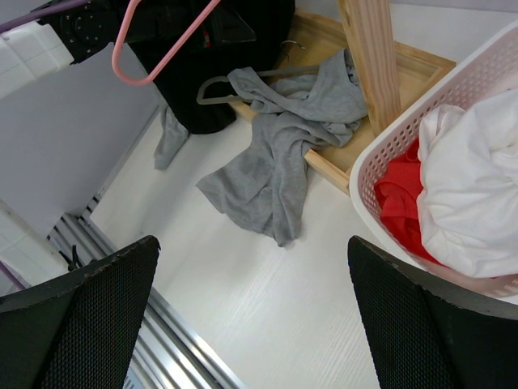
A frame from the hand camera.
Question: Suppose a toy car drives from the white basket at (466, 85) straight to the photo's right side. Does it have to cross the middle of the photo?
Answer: No

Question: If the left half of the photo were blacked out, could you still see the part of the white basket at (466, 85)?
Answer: Yes

